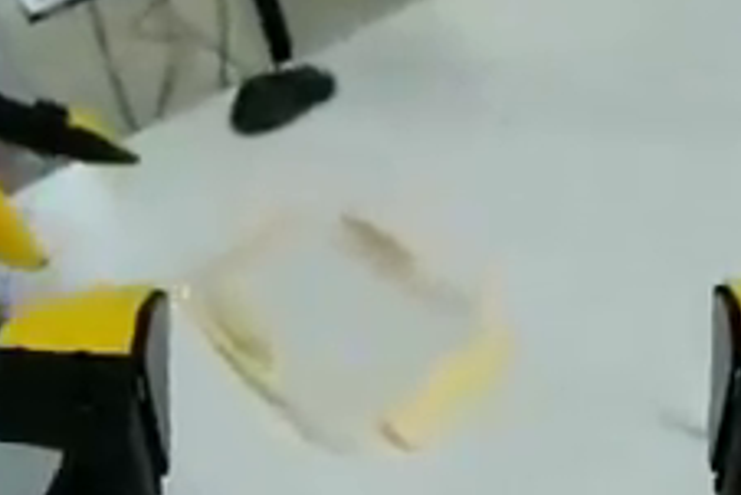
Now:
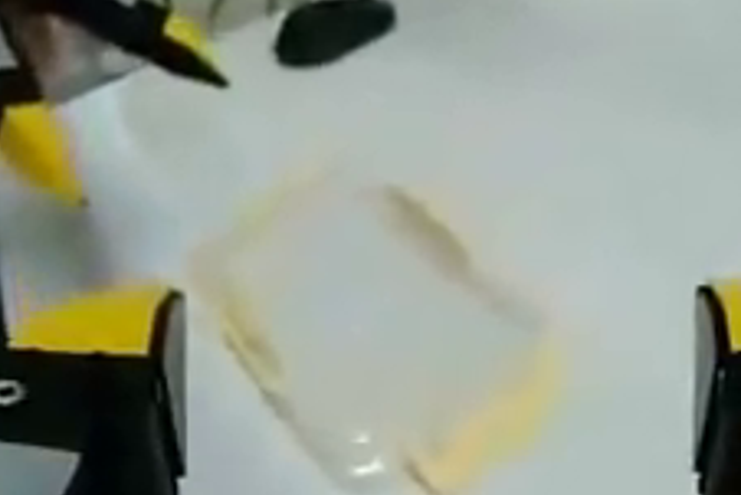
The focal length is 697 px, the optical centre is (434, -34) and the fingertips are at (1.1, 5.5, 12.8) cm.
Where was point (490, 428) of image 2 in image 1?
[449, 393]
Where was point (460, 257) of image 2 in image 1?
[413, 267]
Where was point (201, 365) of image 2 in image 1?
[183, 358]
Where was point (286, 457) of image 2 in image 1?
[278, 431]
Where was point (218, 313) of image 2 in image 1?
[208, 323]
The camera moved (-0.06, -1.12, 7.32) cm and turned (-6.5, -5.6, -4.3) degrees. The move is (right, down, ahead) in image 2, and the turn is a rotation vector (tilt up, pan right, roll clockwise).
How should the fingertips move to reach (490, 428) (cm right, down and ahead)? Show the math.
In image 1: (449, 393)
Lens distortion: too large to triangulate
Depth by eye ~ 21.6 cm
Right of the camera ~ 2.0 cm
Down from the camera ~ 17.1 cm
From the fingertips = (right, down, depth) - fingertips = (2.0, 17.1, 21.6) - (1.1, 5.5, 12.8) = (0.9, 11.6, 8.8) cm
Between the fingers? no
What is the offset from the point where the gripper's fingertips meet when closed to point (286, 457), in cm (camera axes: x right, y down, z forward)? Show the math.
In image 1: (278, 431)
Lens distortion: significant, but it mostly cancels in the depth
Without the rotation = (278, 431) rotated by (6.5, 5.6, 4.3) degrees = (327, 308)
Shift in y = 308 - 457 = -149 px
Pixels from centre = 308 - (-34) = 342 px
Depth = (focal length * move down - pixels from centre * move ahead) / shift = (697 * (-1.12) - 342 * 7.32) / (-149) = (-780.64 - 2503.44) / (-149) = -3284.08 / (-149) = 22.0 cm
Right of the camera ~ -5.8 cm
Down from the camera ~ 19.4 cm
From the fingertips = (right, down, depth) - fingertips = (-5.8, 19.4, 22.0) - (1.1, 5.5, 12.8) = (-6.9, 13.9, 9.2) cm
Between the fingers? no
